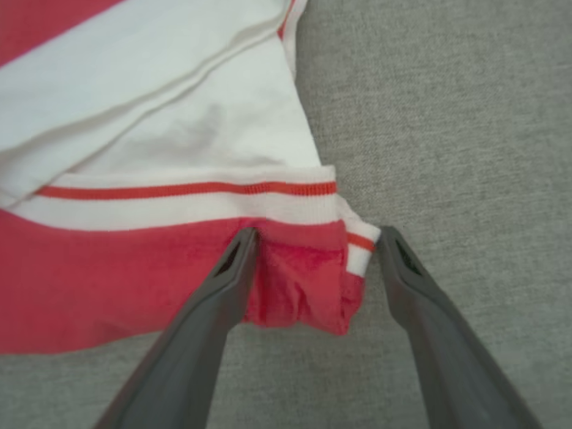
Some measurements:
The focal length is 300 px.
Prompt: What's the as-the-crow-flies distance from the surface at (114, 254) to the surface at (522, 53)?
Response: Roughly 16.2 cm

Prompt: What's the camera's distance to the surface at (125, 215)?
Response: Roughly 10.8 cm

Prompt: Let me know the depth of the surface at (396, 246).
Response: Roughly 8.9 cm

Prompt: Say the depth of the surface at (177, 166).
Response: Roughly 10.8 cm

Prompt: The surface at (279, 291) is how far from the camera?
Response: Roughly 9.8 cm

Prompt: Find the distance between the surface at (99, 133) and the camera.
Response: Roughly 11.0 cm

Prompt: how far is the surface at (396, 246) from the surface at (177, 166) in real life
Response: Roughly 7.9 cm

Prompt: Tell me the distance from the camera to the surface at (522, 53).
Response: Roughly 10.1 cm

